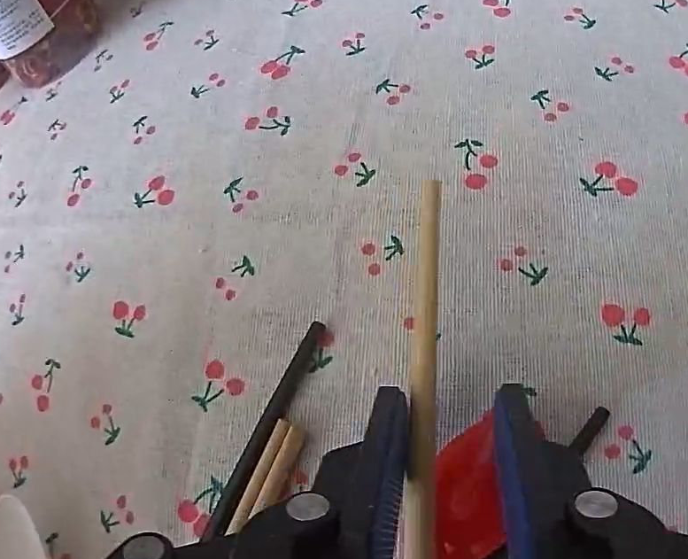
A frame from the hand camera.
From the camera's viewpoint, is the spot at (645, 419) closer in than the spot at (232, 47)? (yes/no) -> Yes.
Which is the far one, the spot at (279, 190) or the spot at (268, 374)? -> The spot at (279, 190).
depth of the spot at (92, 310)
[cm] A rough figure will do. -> Approx. 17cm.
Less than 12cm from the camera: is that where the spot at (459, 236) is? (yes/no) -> No.
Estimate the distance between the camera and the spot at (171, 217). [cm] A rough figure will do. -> Approx. 18cm.
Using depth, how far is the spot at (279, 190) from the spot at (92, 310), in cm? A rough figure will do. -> Approx. 8cm.
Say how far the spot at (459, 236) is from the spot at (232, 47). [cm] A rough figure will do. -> Approx. 13cm.
